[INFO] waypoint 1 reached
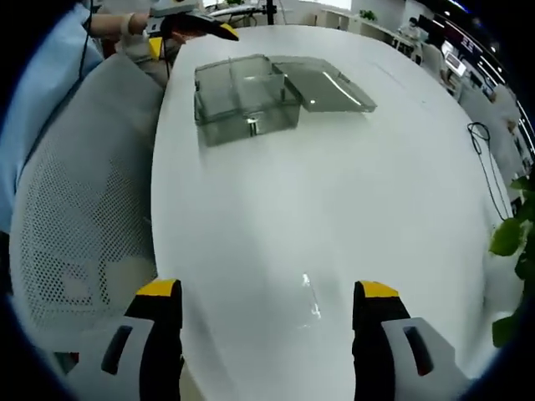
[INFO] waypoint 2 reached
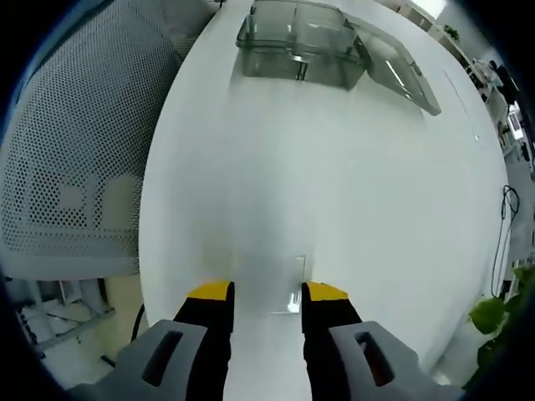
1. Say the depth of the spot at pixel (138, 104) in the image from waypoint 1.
I'd say 21.9 centimeters.
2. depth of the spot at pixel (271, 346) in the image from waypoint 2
Somewhere near 11.4 centimeters.
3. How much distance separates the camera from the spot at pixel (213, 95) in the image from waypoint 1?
17.3 centimeters from the camera.
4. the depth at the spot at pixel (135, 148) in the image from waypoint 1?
That's 21.5 centimeters.
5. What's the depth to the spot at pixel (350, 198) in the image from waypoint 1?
Roughly 16.7 centimeters.
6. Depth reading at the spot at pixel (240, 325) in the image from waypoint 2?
That's 11.5 centimeters.
